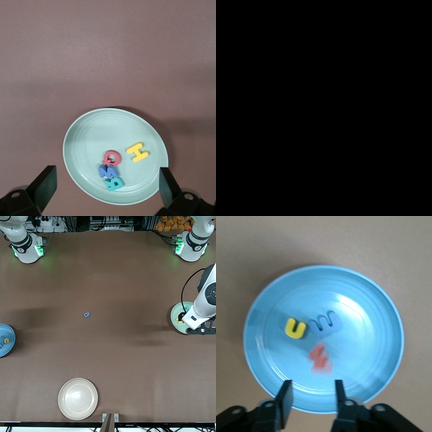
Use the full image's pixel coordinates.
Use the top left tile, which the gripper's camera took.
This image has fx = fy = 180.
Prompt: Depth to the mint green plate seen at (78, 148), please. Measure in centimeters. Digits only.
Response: 35.8

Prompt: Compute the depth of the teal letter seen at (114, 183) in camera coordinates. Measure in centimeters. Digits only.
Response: 35.2

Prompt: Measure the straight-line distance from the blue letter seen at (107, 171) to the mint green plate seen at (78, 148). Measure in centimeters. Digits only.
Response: 7.3

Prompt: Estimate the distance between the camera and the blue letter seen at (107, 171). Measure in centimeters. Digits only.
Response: 33.9

